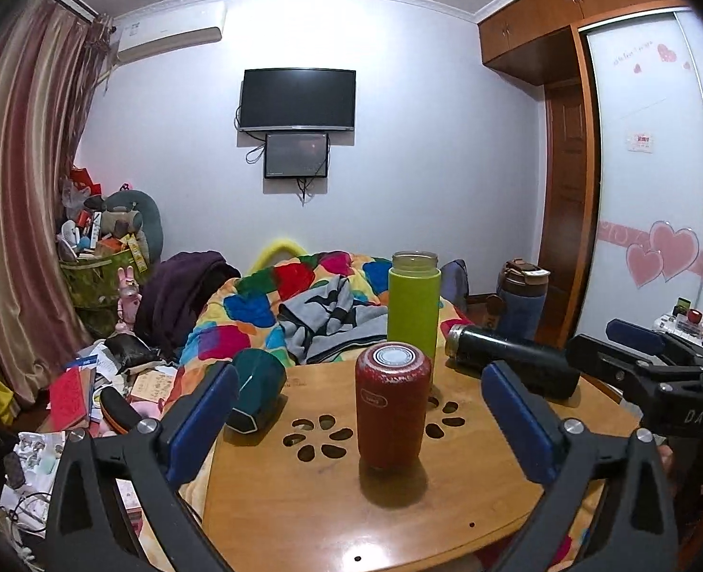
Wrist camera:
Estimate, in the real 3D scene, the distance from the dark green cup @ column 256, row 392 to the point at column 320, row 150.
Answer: 172.0 centimetres
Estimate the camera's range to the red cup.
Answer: 20.5 centimetres
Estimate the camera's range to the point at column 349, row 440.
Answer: 29.0 centimetres
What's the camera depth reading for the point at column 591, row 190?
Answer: 109.6 centimetres
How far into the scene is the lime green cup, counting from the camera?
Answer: 32.4 centimetres
